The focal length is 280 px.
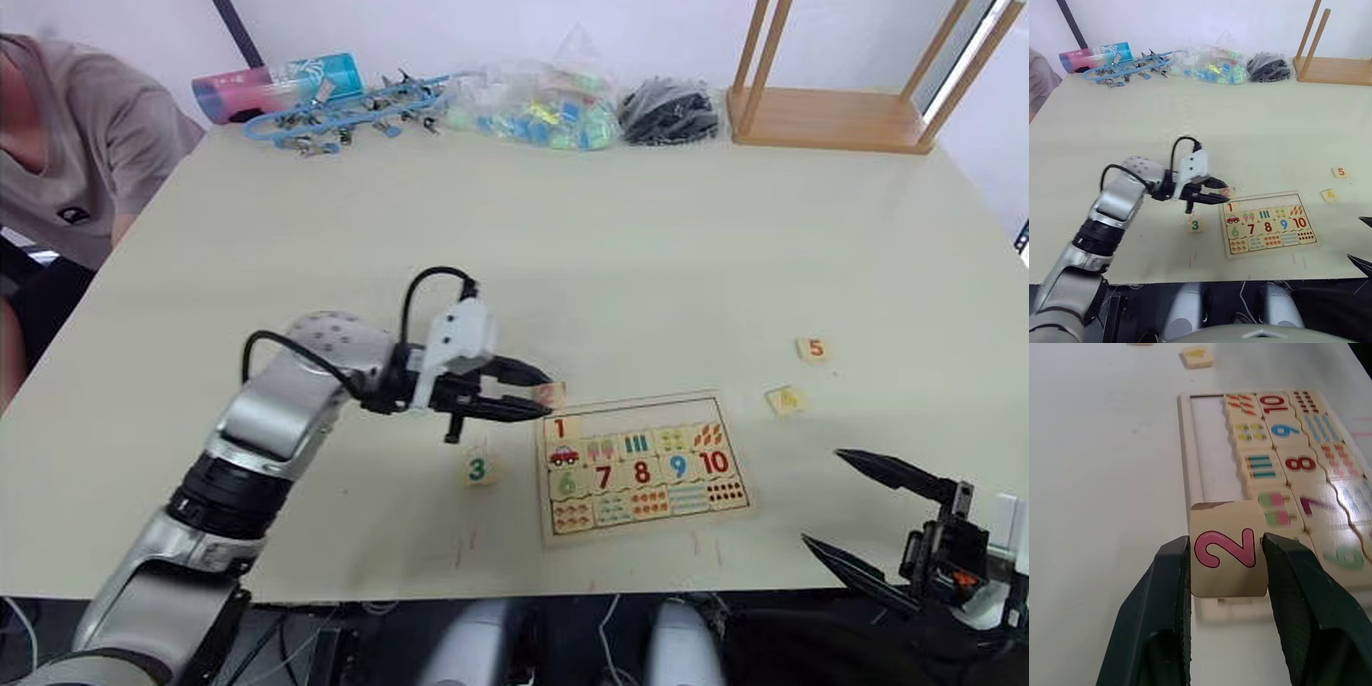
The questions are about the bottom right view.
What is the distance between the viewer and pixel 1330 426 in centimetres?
22.8

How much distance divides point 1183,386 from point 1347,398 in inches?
6.05

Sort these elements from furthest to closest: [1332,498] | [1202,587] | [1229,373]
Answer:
1. [1229,373]
2. [1332,498]
3. [1202,587]

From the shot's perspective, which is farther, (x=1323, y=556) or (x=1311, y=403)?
(x=1311, y=403)

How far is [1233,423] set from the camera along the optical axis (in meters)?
0.227

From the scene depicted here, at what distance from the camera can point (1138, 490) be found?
19.3cm

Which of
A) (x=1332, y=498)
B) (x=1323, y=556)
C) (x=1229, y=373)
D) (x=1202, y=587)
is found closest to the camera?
(x=1202, y=587)

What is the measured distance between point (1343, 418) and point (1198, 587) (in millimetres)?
220

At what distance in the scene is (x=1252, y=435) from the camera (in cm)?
21.8

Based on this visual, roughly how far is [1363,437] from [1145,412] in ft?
0.599

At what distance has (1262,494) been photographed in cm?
18.4

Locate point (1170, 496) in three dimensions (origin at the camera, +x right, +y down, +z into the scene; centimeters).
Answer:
(-2.0, -1.2, 18.9)

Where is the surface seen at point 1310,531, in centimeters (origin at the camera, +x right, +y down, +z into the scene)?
(6.6, 1.0, 16.7)

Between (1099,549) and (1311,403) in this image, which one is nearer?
(1099,549)

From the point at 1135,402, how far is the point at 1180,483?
0.109m

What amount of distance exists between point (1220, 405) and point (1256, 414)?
3.4 cm

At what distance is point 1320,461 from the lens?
202mm

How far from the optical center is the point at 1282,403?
244 millimetres

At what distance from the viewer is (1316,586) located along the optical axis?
0.067 m

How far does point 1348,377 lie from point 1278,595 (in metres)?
0.286

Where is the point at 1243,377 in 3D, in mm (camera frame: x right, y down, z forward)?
(42, -137, 279)

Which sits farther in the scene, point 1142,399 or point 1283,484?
point 1142,399

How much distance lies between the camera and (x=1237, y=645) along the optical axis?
0.135 m
